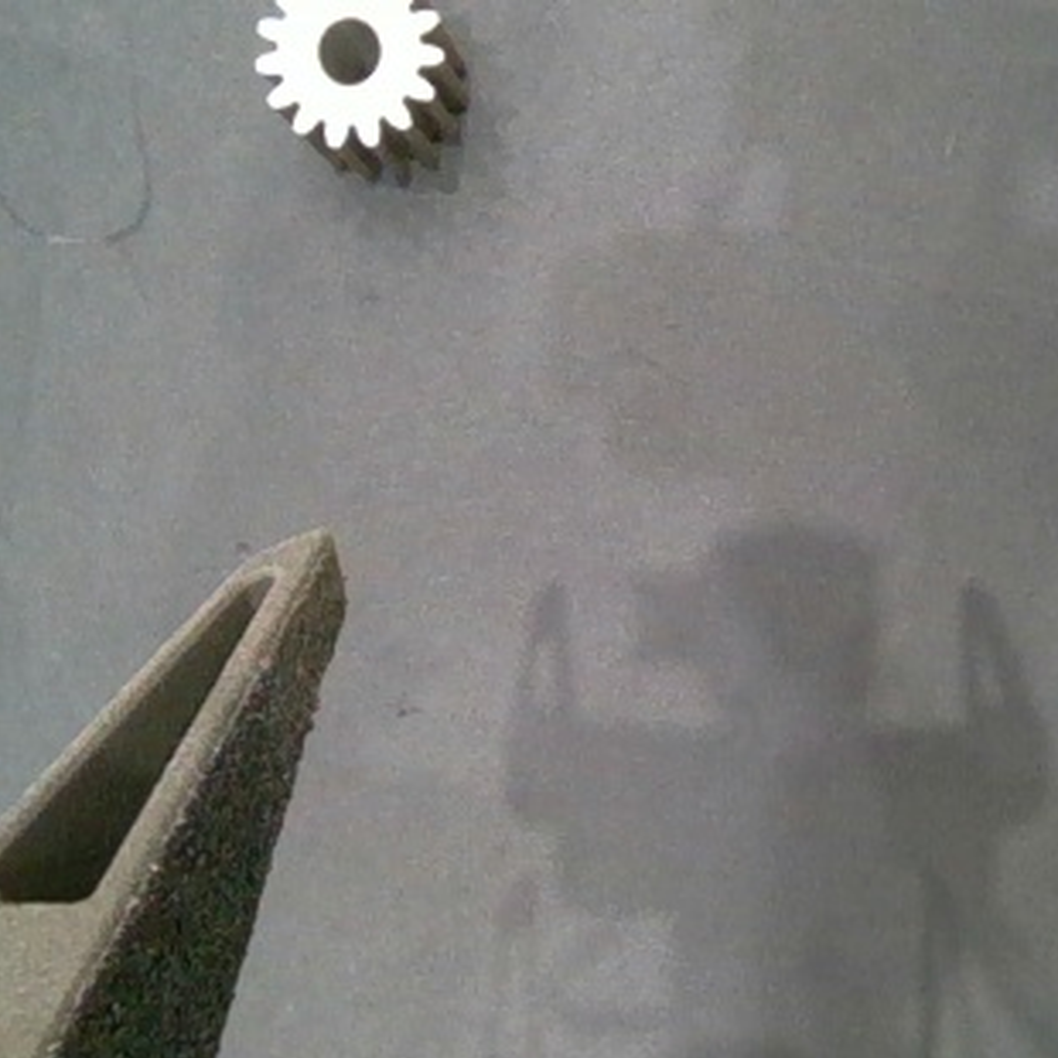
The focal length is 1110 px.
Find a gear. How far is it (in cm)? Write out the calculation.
Position in the image: (366, 69)
Opposite edges: (274, 88), (465, 88)
Apparent size = 465 - 274 = 191 px
Real size ~ 4.2 cm
Depth = focal length * real size / apparent size = 1110 * 4.2 / 191 = 24.4 cm
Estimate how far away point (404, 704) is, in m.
0.278
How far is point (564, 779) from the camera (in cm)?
27.7
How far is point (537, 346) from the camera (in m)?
0.271
